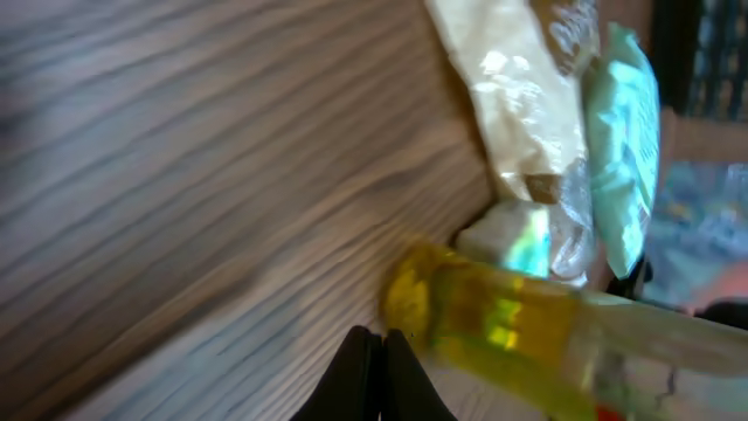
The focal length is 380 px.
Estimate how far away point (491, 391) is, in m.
0.251
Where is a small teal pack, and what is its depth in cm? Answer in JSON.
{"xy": [622, 98], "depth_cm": 17.5}
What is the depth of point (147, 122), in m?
0.078
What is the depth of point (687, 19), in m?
0.419
